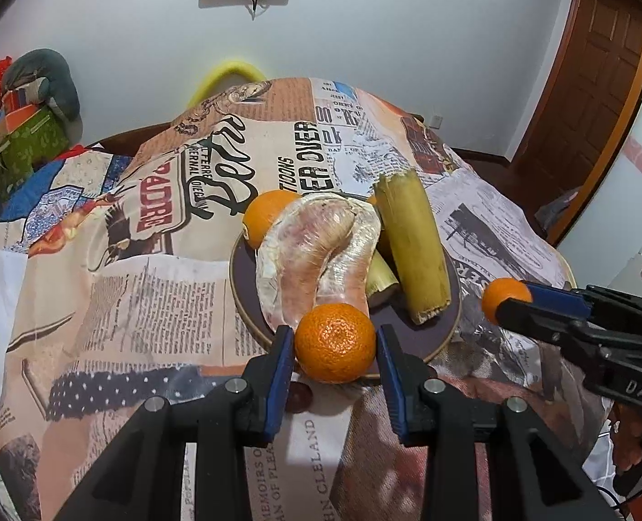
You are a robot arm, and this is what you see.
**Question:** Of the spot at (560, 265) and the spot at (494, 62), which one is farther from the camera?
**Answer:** spot at (494, 62)

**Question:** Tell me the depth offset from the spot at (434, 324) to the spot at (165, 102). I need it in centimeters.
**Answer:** 88.5

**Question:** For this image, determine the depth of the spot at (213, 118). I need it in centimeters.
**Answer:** 47.4

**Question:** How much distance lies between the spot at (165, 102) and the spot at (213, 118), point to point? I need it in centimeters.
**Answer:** 98.8

